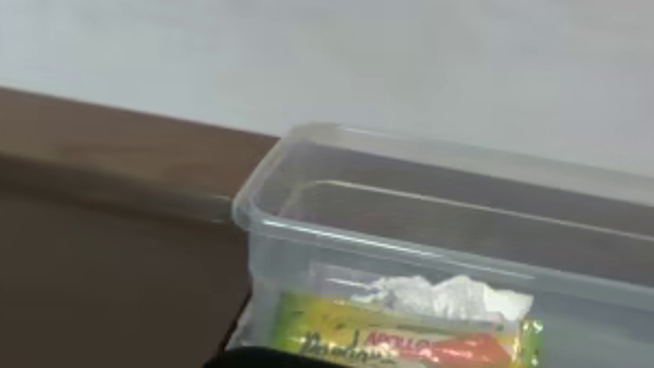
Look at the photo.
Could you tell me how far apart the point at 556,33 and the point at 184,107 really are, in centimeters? 33 cm
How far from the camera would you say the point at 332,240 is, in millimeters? 298 mm
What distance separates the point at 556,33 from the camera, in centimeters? 55 cm
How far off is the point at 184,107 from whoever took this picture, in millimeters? 654 mm
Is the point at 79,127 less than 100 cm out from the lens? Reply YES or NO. YES
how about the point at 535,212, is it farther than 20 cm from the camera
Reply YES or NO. YES
